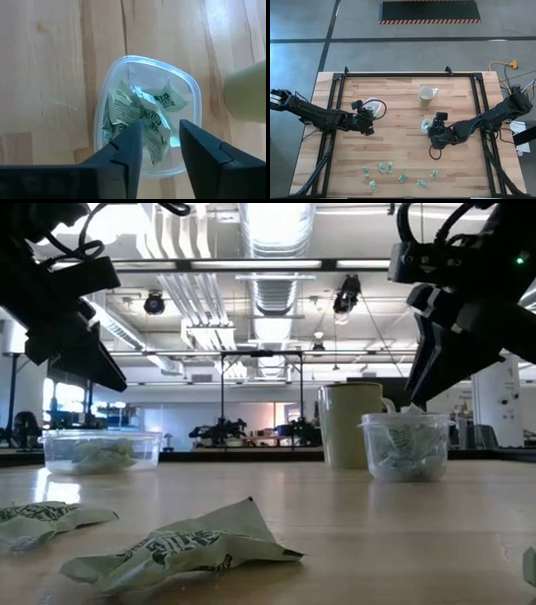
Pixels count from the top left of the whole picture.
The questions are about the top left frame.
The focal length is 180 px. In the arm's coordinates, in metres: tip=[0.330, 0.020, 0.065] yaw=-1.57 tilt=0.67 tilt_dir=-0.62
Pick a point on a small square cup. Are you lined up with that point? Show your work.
Small square cup: pixel (147, 116)
Going straight down, the gripper lands at: (125, 129)
Error right in the image ≈ 0.004 m
Error up in the image ≈ 0.011 m
Image right, in the arm's axes = (cos(yaw), sin(yaw)) = (cos(-1.57), sin(-1.57)) = (0.001, -1.000)
Image up, in the arm's axes = (-sin(yaw), cos(yaw)) = (1.000, 0.001)
Move = error right · image right + error up · image up = 0.004 · (0.001, -1.000) + 0.011 · (1.000, 0.001) = (0.011, -0.004) m
Target = tip + move = (0.330, 0.020) + (0.011, -0.004) = (0.341, 0.016) m
Length of the move = √(0.011² + (-0.004)²) = 0.012 m
Lined up (within 0.02 m)? 0.012 < 0.02, so yes
